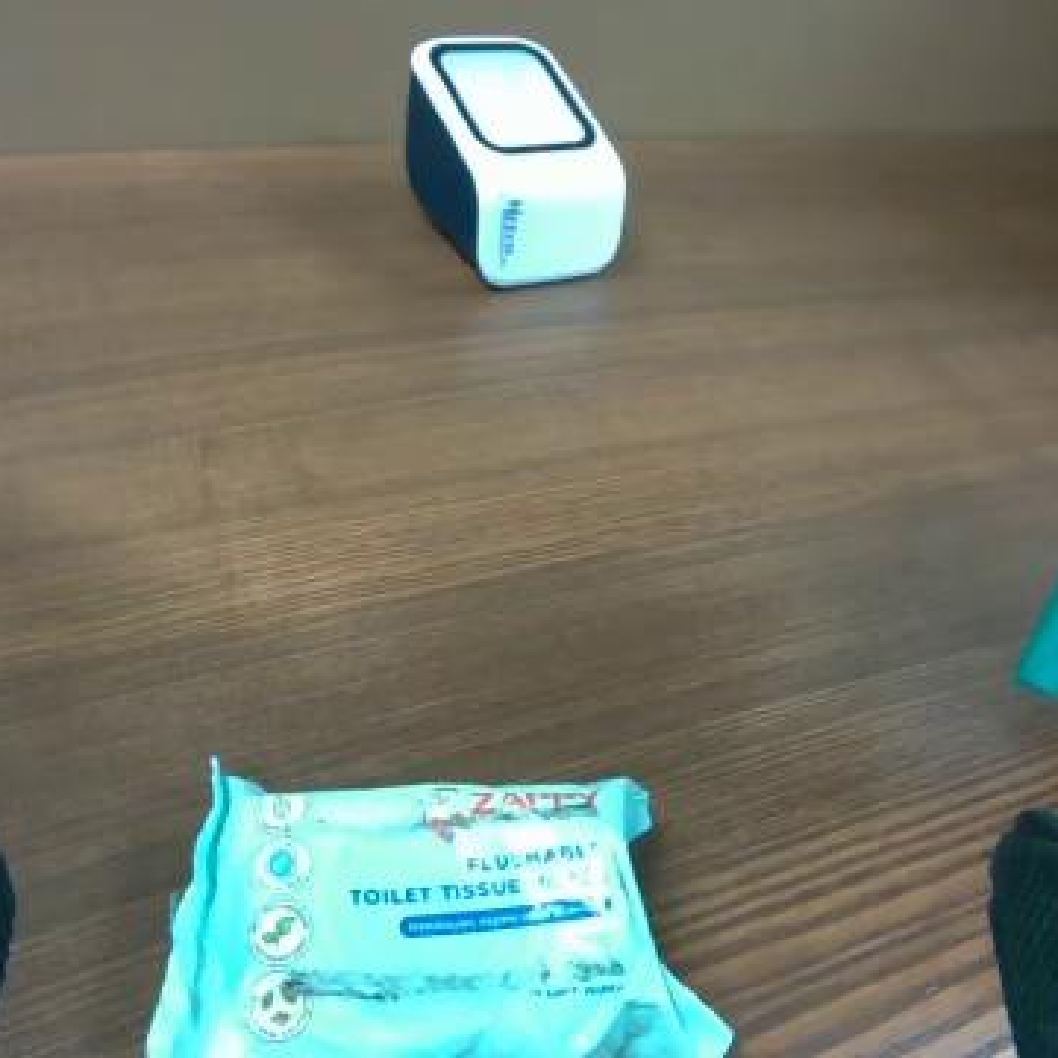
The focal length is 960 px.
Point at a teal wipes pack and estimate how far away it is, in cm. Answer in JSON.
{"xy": [415, 915], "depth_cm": 22.0}
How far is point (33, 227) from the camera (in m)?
0.48
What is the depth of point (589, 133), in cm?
49.7
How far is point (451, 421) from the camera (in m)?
0.41
